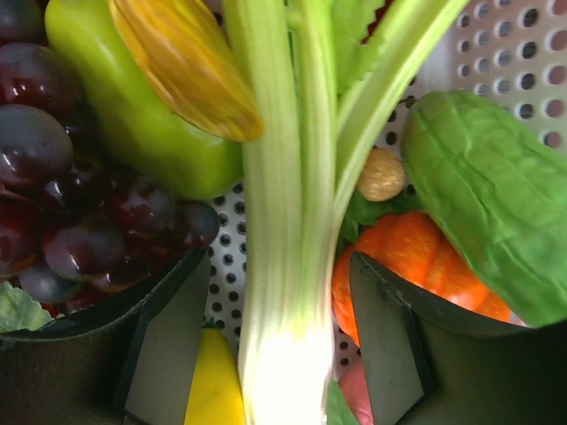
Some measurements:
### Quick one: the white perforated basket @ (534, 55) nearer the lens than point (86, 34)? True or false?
False

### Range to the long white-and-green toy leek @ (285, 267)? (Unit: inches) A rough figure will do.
5 inches

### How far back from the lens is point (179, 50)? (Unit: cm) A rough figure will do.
8 centimeters

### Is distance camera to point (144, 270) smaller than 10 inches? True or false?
True

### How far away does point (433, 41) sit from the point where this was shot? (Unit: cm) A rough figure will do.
12 centimeters

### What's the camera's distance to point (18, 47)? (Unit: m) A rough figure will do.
0.09 meters

